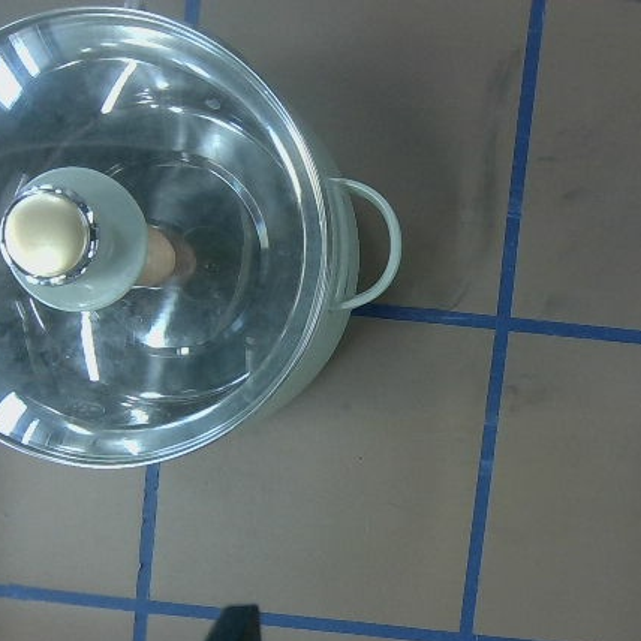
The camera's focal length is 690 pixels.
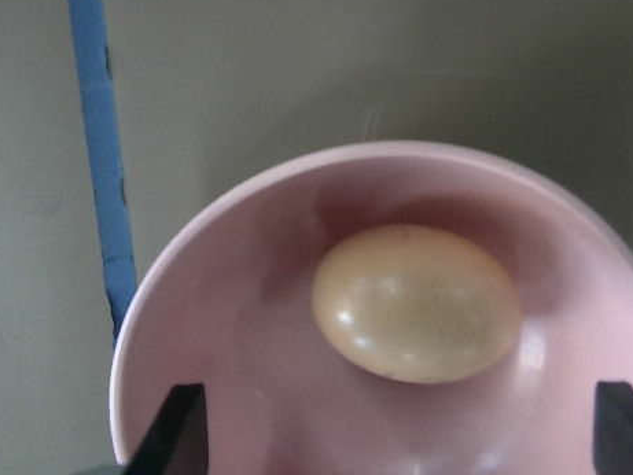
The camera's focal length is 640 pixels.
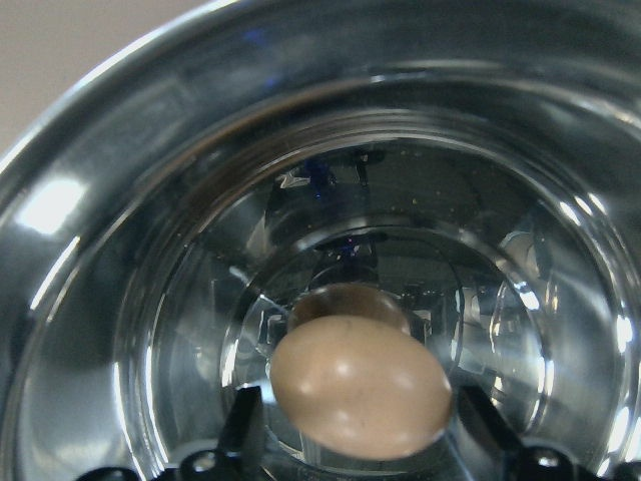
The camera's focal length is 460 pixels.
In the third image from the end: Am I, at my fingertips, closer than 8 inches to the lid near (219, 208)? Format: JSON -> {"answer": false}
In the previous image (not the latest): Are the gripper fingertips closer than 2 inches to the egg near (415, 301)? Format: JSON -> {"answer": true}
